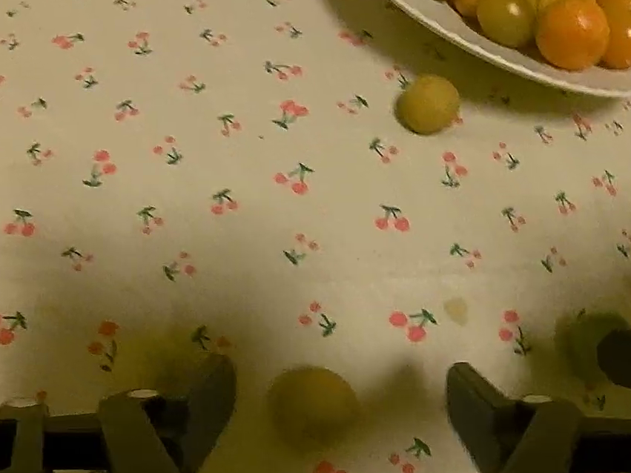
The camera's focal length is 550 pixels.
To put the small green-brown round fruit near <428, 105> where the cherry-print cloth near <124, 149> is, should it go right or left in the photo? left
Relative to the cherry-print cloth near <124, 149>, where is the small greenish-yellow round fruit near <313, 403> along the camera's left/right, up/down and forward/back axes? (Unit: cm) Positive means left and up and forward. -8.4, -9.1, -5.4
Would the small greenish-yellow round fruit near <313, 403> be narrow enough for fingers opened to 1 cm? No
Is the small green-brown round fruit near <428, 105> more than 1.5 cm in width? Yes
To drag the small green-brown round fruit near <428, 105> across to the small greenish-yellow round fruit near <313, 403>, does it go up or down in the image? down
